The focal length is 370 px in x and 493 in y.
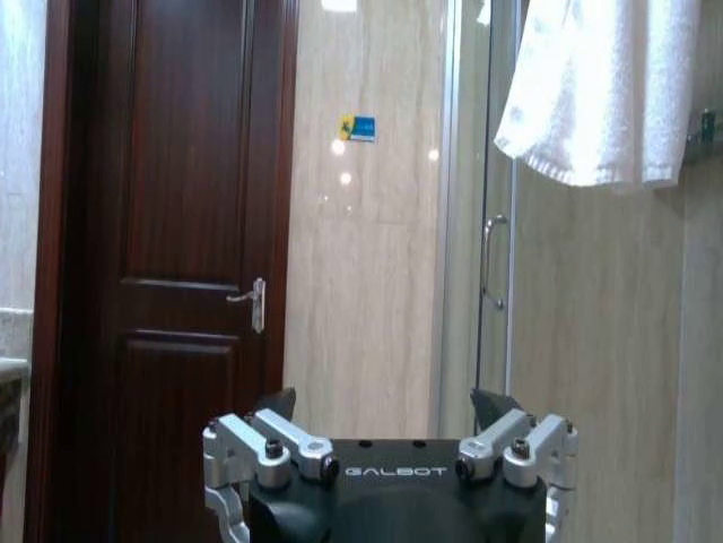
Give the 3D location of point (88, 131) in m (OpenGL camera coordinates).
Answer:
(-1.009, 0.394, -1.347)

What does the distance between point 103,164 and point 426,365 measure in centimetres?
130.9

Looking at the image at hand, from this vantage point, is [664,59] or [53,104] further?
[53,104]

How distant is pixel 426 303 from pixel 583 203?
65.4cm

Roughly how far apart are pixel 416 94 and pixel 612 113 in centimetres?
87.9

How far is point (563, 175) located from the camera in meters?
0.55

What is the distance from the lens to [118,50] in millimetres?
1382

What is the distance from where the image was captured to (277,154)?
4.234ft

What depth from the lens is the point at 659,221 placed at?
54.22 inches

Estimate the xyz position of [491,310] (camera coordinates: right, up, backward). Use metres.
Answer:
(0.305, -0.062, -0.890)

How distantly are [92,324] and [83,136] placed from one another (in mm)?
509

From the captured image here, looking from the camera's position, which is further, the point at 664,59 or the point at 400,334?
the point at 400,334

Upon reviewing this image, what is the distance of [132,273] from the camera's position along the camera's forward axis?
1.37 metres

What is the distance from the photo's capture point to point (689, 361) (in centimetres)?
126.7

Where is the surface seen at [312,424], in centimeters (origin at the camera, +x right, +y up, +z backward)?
(-18.3, -38.5, -128.3)

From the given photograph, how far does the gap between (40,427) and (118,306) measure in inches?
14.42

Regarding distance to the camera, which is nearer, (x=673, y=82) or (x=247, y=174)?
(x=673, y=82)

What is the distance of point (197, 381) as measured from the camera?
4.520ft

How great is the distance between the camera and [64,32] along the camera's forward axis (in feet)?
4.12

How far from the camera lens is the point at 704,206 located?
125.6cm

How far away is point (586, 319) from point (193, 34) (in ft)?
5.48
